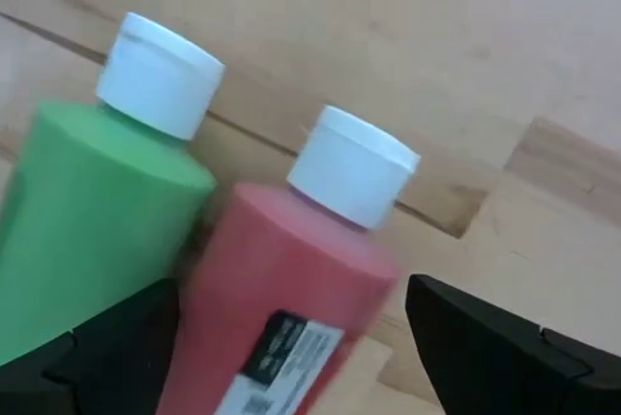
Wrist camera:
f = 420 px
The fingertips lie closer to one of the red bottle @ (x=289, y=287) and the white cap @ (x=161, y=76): the red bottle.
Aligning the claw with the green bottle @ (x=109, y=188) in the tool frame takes 2 in left and 1 in up.
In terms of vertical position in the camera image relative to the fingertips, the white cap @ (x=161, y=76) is further up.
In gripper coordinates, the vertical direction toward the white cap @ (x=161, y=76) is up.
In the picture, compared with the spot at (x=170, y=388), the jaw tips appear higher.
